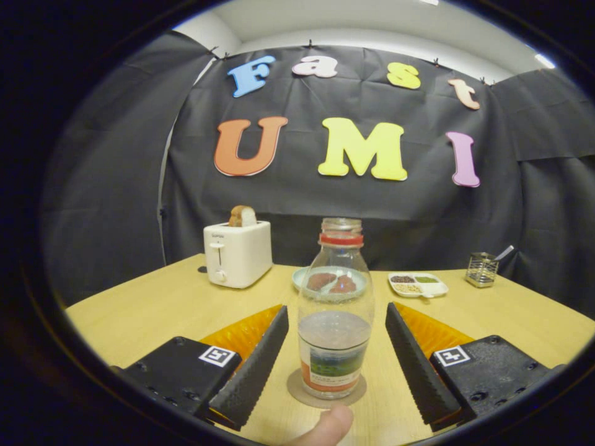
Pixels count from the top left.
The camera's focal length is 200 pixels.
Operator: From the camera, how far is the small white divided dish located at <417, 284>?
Robot: 18.2 inches
Operator: If I drew a straight line from the white toaster located at <237, 253> to the small white divided dish located at <417, 284>, how long would it be?
Robot: 18.7 inches
Operator: Which has more distance from the camera: the surface at <233, 303> or the surface at <407, 281>?
Robot: the surface at <407, 281>
Operator: Work out how far the surface at <437, 129> is from the camera's viewpoint.
Robot: 25.5 inches
